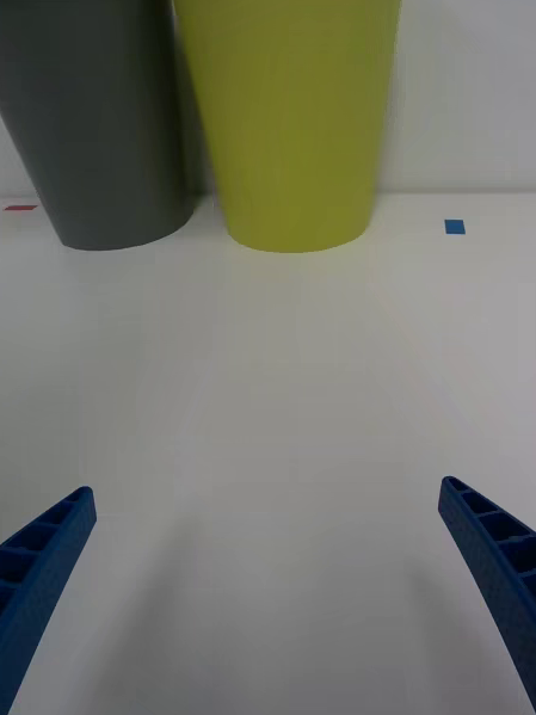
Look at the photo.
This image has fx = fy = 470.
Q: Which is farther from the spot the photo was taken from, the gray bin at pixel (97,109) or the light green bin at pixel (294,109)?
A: The more distant is the gray bin.
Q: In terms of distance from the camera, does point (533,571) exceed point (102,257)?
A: nope
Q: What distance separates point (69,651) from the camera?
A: Approximately 8.1 inches.
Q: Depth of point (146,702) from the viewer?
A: Approximately 7.4 inches.
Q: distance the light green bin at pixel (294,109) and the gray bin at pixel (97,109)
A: Close to 7.5 inches.
